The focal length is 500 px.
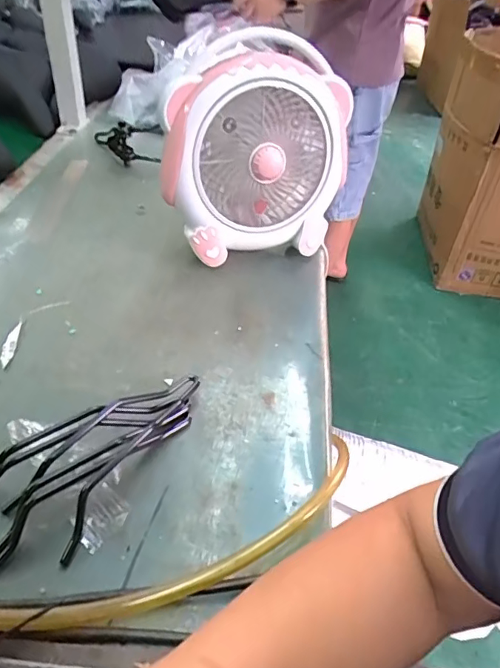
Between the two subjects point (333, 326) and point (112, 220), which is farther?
point (333, 326)

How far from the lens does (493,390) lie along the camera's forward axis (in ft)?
5.319

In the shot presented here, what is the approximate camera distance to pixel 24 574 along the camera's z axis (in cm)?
37.5

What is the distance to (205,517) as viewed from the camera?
0.421 m

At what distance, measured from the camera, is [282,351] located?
57.9 cm

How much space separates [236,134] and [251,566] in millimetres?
467

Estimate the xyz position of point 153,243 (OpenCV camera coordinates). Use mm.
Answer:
(-139, -131, 720)

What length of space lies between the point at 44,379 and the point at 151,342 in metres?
0.122

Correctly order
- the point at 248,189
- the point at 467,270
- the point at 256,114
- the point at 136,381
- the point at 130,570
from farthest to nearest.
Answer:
the point at 467,270, the point at 248,189, the point at 256,114, the point at 136,381, the point at 130,570

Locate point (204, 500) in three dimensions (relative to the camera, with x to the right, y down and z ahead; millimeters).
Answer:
(-39, 144, 432)

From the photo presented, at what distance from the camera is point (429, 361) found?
174.2cm

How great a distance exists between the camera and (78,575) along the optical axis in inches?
14.87

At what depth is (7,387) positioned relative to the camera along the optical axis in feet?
1.663

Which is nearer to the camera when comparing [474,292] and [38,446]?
[38,446]

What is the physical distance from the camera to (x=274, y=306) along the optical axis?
2.128 feet

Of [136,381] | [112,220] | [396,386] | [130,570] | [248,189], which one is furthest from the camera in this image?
[396,386]

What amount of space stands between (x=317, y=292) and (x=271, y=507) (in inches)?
13.05

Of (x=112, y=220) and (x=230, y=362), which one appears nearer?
(x=230, y=362)

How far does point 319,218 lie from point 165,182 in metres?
0.221

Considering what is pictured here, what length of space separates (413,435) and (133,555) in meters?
1.243

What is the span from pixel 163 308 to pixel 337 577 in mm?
398

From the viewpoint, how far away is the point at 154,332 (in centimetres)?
58.8

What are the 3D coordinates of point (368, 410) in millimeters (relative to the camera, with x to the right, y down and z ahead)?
(367, 236, 1542)
